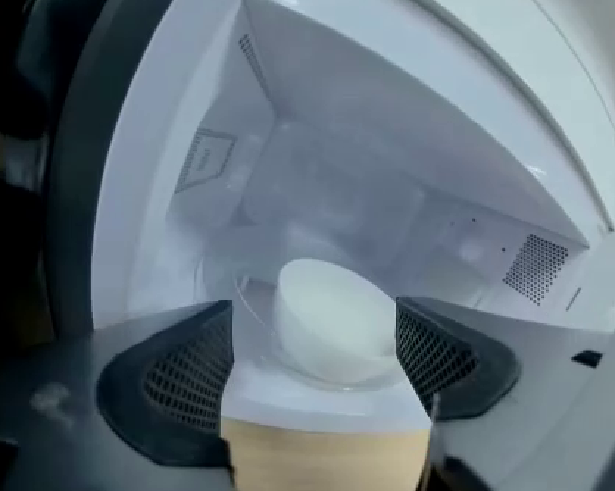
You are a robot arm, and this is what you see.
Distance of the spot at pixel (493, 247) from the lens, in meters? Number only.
0.209
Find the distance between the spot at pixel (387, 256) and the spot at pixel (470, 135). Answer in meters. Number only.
0.321
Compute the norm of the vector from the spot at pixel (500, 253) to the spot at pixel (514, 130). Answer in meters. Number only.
0.182
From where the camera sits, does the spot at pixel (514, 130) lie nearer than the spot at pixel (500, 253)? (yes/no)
Yes
